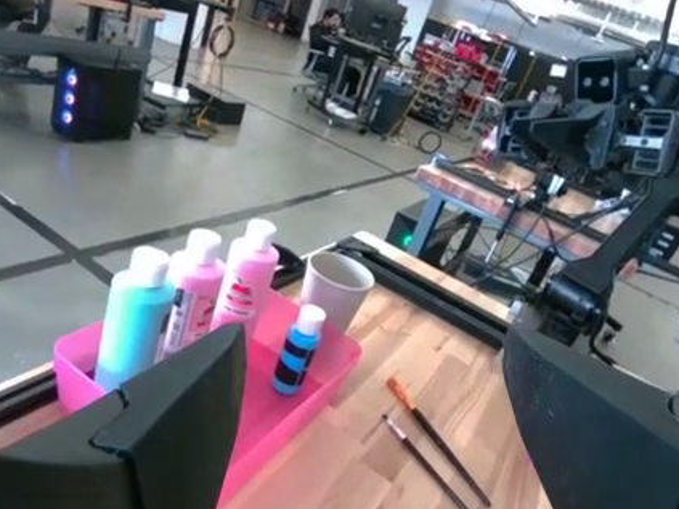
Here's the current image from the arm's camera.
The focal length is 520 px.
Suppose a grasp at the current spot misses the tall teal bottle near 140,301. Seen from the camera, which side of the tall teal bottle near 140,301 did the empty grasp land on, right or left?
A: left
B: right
B: right

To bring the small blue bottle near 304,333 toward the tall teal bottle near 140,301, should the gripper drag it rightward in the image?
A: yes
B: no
B: no

